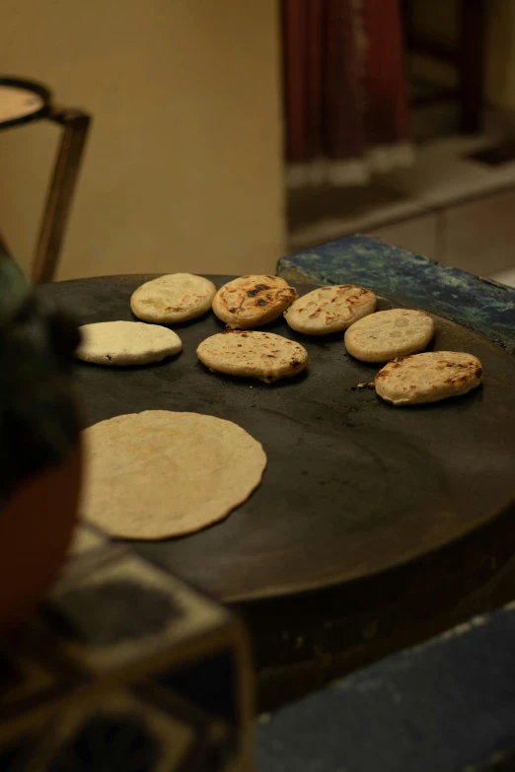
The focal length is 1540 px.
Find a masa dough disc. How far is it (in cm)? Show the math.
Location: (330, 309)
Edge pixels: (286, 320), (375, 297)
Size in pixels = √((375 - 286)² + (320 - 297)²) = 92 px
Physical size ≈ 9.5 cm
Depth = focal length · physical size / size in pixels = 1540 · 9.5 / 92 = 159.0 cm
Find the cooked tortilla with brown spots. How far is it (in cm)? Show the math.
Location: (428, 377)
Edge pixels: (376, 386), (481, 369)
Size in pixels = √((481 - 376)² + (386 - 369)²) = 106 px
Physical size ≈ 10.1 cm
Depth = focal length · physical size / size in pixels = 1540 · 10.1 / 106 = 146.7 cm
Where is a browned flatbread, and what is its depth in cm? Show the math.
Location: (253, 355)
Edge pixels: (196, 350), (307, 360)
Size in pixels = √((307 - 196)² + (360 - 350)²) = 111 px
Physical size ≈ 10.8 cm
Depth = focal length · physical size / size in pixels = 1540 · 10.8 / 111 = 149.8 cm
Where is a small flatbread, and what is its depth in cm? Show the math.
Location: (167, 473)
Edge pixels: (86, 483), (265, 459)
Size in pixels = √((265 - 86)² + (483 - 459)²) = 181 px
Physical size ≈ 15.8 cm
Depth = focal length · physical size / size in pixels = 1540 · 15.8 / 181 = 134.4 cm
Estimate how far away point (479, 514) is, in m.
1.270
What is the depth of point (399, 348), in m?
1.519
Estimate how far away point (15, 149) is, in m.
2.316
